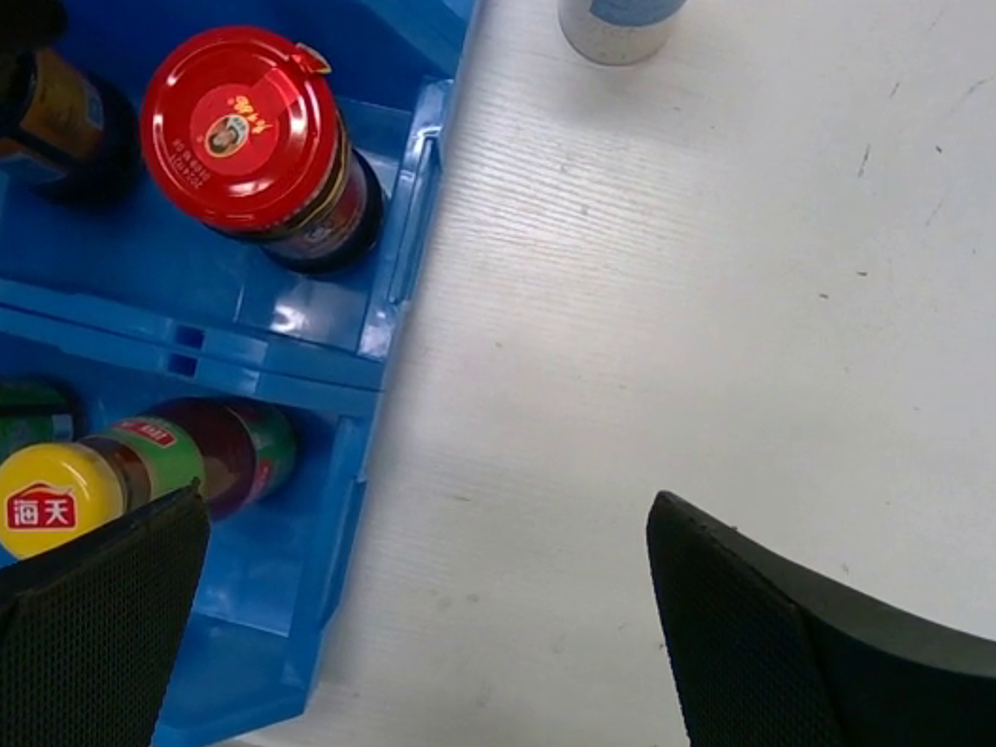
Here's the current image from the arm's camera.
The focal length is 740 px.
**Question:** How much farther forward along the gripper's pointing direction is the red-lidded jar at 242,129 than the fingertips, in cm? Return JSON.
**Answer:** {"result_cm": 14.4}

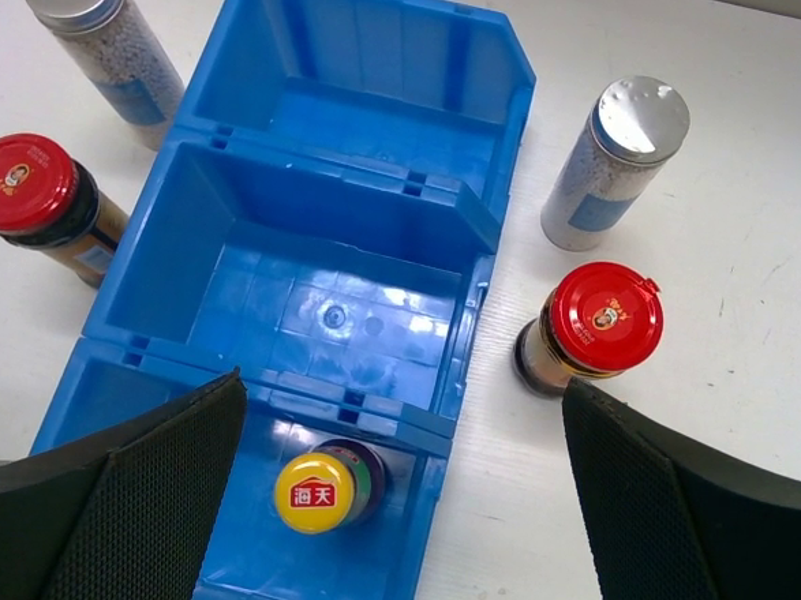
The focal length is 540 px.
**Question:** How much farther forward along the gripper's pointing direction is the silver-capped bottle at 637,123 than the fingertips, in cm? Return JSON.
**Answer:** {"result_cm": 22.2}

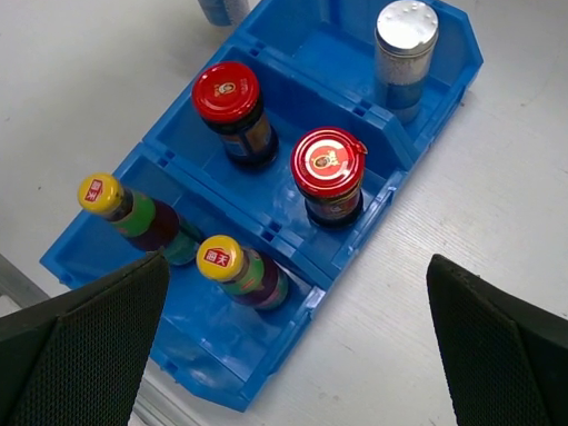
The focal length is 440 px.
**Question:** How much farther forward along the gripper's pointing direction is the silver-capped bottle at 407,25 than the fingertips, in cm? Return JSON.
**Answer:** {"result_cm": 31.0}

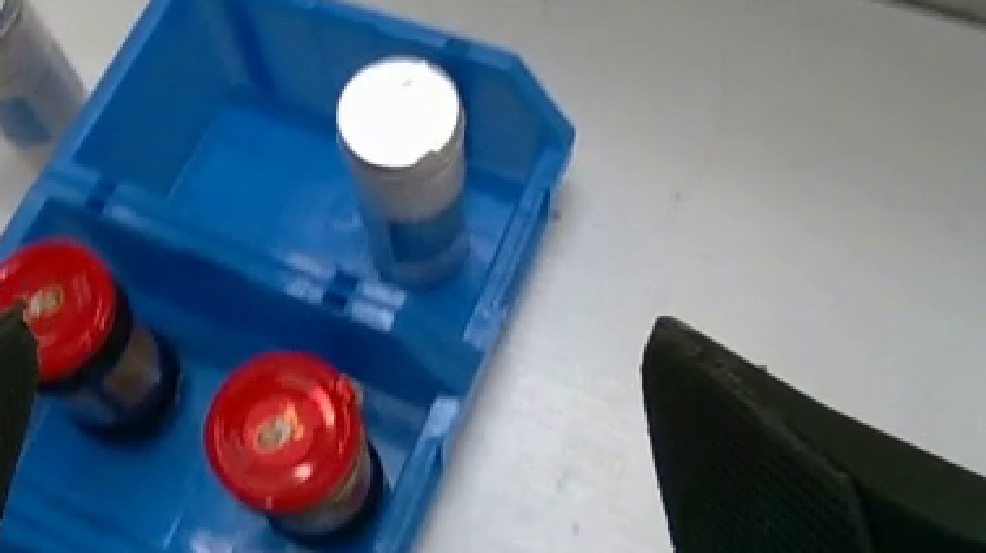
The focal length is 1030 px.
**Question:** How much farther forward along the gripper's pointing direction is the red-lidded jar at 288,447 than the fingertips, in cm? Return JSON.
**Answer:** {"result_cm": 11.1}

